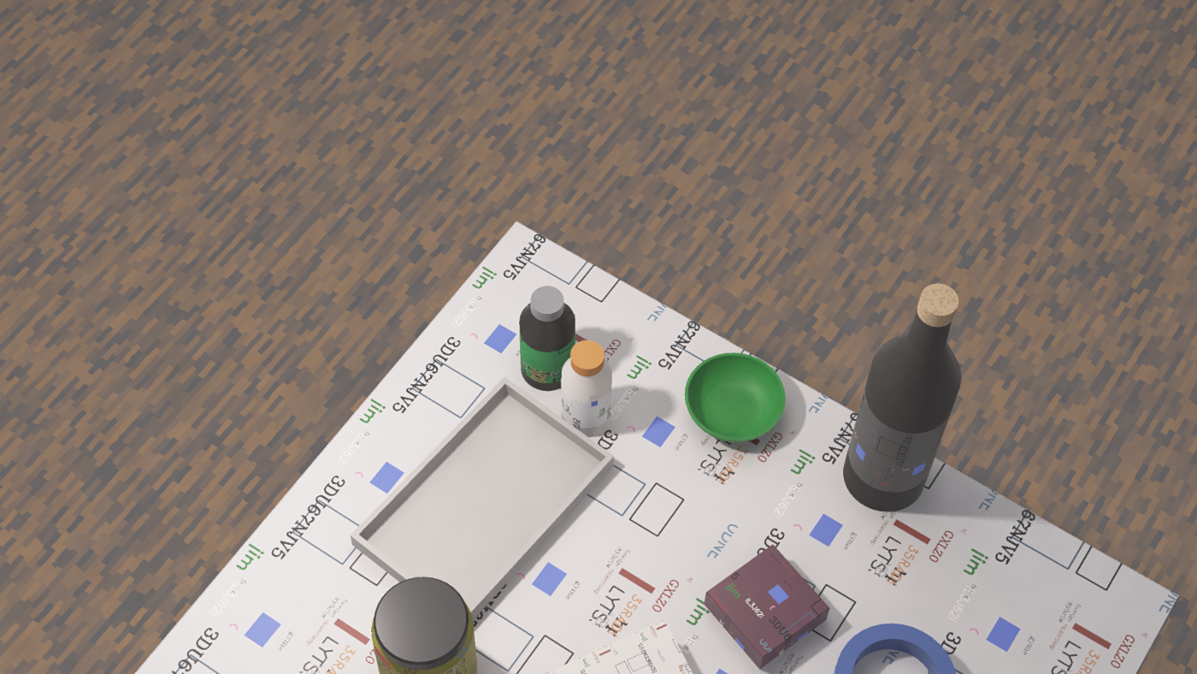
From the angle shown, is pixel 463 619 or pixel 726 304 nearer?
pixel 463 619

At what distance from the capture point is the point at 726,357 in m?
1.800

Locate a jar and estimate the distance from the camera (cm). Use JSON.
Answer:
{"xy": [423, 629], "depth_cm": 155.9}

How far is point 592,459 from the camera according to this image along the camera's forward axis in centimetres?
176.7

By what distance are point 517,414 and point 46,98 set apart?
149.3 centimetres

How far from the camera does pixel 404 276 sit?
111.07 inches

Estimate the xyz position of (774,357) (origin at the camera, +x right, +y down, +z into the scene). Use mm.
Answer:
(253, 30, 2760)

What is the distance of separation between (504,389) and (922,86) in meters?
1.441

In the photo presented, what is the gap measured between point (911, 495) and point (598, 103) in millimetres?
1395

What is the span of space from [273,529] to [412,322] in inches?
42.16

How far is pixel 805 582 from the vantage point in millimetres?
1679

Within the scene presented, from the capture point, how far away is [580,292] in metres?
1.866

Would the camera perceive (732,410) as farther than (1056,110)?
No

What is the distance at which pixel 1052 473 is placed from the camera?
2.670m

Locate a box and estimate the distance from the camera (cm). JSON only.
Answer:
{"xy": [766, 606], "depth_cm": 166.6}

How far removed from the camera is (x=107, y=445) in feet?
8.747

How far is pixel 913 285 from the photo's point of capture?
9.284ft

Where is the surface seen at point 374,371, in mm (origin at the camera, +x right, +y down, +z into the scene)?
(-321, 50, 2736)

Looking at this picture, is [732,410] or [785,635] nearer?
[785,635]
